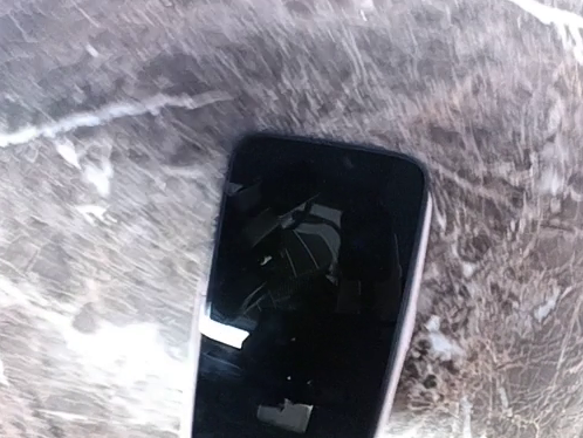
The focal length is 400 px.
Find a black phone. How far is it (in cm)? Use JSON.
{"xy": [307, 300], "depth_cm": 13.8}
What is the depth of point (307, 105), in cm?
15.2
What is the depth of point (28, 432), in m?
0.18
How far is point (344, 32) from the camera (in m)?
0.15
